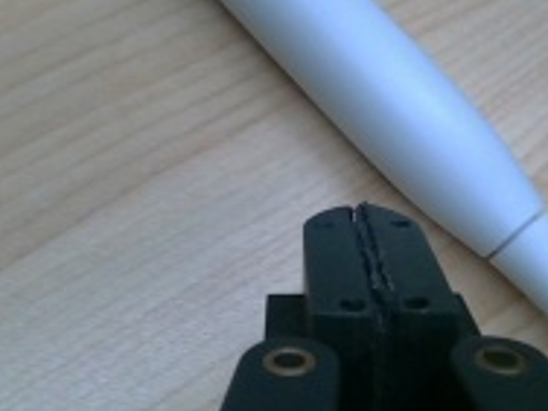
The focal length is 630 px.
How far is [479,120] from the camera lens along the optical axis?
135mm

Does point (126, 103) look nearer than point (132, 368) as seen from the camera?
No

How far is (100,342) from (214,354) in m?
0.023

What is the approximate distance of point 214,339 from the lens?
128 millimetres

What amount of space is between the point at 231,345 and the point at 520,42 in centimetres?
10.7

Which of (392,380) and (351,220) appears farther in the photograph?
(351,220)

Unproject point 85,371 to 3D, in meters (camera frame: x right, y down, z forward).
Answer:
(-0.037, 0.033, 0.123)

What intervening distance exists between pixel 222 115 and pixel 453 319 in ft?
0.286

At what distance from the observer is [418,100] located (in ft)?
0.441

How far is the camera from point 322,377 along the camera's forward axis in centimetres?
6.9

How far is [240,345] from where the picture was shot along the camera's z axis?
128 millimetres

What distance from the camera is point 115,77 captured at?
0.150 m

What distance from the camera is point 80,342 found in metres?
0.126

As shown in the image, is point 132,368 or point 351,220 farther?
point 132,368

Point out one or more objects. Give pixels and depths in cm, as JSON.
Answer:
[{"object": "stick", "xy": [357, 74], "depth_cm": 13.8}]

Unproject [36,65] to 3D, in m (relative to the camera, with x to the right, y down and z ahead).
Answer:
(-0.055, -0.033, 0.149)

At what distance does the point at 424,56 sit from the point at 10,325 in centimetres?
10.4

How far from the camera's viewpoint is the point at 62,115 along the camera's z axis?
0.145 metres
